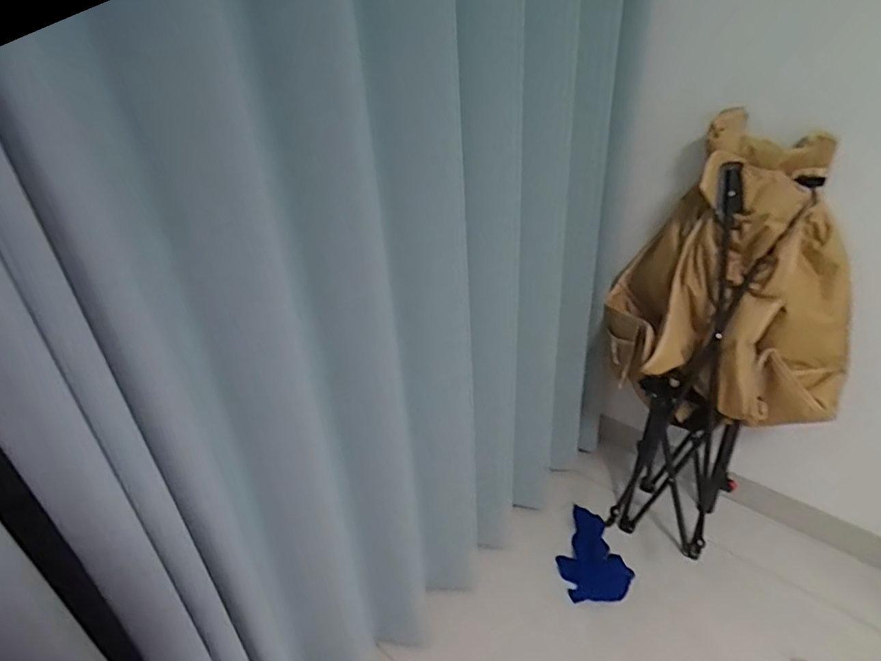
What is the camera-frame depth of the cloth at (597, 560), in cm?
136.6
